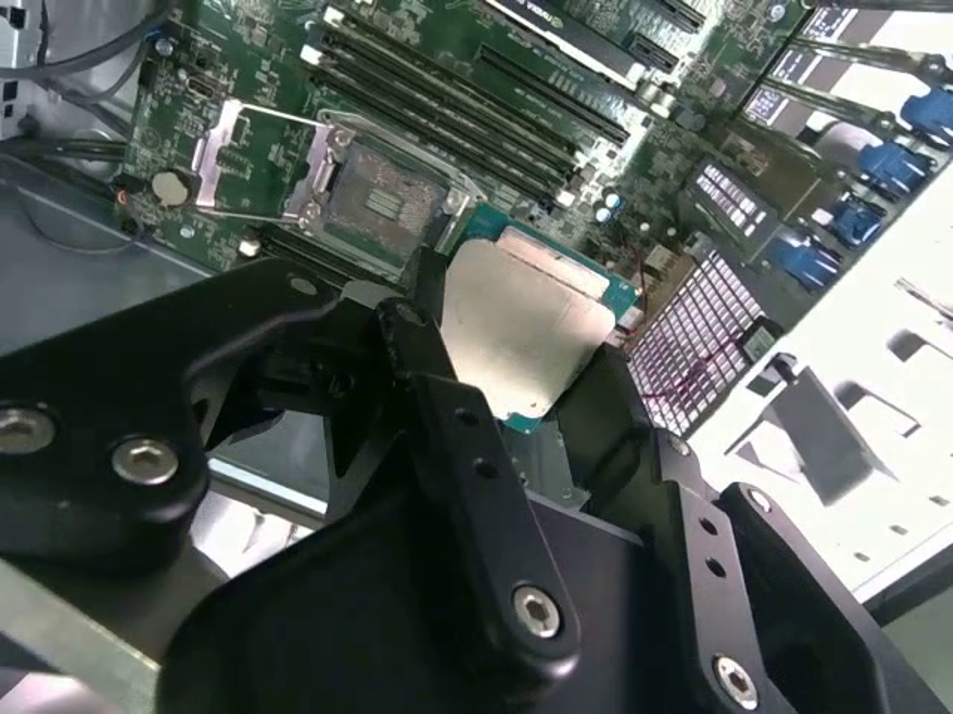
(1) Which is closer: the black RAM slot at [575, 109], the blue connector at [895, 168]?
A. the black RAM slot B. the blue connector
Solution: B
